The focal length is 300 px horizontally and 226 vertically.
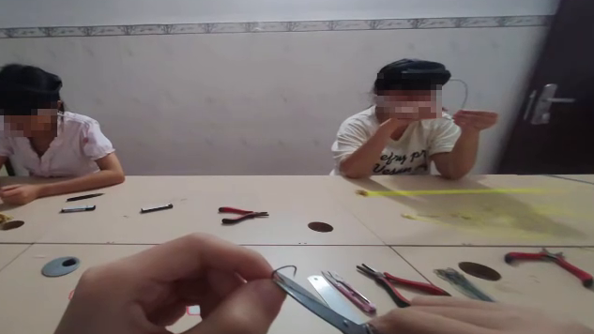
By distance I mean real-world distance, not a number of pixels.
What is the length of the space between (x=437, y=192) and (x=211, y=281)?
40.42 inches

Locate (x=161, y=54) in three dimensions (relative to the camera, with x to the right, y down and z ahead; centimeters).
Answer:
(-87.8, -99.3, 177.1)

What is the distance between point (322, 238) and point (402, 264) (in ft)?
0.477

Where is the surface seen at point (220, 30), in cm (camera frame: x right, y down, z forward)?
(-47.1, -114.4, 178.0)

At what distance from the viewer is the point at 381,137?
1049 mm

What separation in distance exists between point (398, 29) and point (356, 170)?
1.491 metres

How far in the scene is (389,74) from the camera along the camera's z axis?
110.3 cm

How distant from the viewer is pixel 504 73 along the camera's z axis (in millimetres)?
2324

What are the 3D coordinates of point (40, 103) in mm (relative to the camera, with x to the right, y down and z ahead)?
(-774, -262, 724)

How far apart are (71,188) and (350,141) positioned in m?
1.012

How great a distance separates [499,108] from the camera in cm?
249.6

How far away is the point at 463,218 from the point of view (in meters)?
0.863

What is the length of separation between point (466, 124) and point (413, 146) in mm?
305

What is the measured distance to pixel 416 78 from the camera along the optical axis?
108.5 centimetres

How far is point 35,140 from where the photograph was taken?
81.4cm

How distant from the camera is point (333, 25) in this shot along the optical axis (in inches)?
75.78

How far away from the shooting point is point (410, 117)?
96.9 cm

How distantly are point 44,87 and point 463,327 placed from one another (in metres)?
1.070
